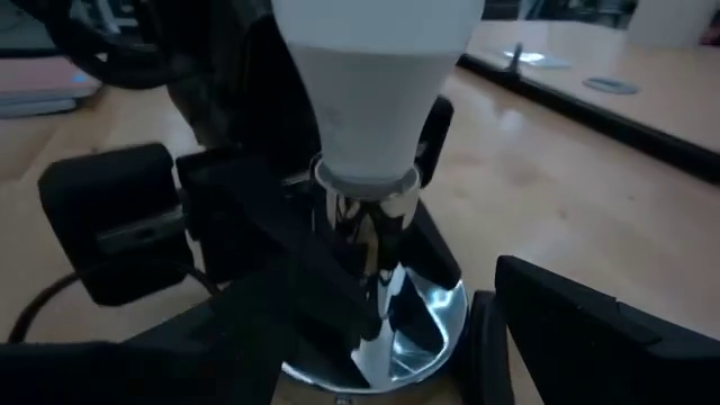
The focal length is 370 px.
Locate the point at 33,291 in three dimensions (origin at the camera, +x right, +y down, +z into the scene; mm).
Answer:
(-169, 45, 186)

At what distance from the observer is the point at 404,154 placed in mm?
101

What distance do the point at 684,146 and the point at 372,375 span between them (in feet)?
1.20

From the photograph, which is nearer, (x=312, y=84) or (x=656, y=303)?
(x=312, y=84)

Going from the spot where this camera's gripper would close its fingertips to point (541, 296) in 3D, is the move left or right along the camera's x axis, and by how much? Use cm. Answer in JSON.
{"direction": "right", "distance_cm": 3.0}

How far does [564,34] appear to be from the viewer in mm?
873

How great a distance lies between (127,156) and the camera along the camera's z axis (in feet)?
0.43

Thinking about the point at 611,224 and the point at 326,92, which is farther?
the point at 611,224

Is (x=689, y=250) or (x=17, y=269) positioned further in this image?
(x=689, y=250)

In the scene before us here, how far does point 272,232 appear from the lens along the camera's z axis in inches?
4.76

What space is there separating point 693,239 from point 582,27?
954 millimetres

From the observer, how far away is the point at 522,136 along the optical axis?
37.9cm

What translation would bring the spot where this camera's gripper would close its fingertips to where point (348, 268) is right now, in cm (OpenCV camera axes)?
(-1.5, 0.3, 1.4)

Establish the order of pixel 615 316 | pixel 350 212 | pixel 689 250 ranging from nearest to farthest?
pixel 615 316
pixel 350 212
pixel 689 250

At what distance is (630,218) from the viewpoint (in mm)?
263

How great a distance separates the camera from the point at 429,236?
0.14 m

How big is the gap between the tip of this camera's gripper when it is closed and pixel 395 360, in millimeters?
49

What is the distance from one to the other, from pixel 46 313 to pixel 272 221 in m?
0.14

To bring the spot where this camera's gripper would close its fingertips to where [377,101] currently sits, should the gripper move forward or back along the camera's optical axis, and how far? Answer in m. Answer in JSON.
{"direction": "back", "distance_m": 0.026}

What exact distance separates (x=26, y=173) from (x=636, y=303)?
0.42 meters

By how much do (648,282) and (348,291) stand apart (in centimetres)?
19.8

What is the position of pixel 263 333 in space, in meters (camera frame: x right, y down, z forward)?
(-0.021, 0.028, 0.078)

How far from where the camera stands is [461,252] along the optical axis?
226 mm

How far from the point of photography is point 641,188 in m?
0.30

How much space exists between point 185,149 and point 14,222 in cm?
12.5

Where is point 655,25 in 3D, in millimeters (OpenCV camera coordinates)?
(656, -400, 807)

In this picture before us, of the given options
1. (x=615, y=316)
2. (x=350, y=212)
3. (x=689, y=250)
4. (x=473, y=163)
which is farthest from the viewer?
(x=473, y=163)
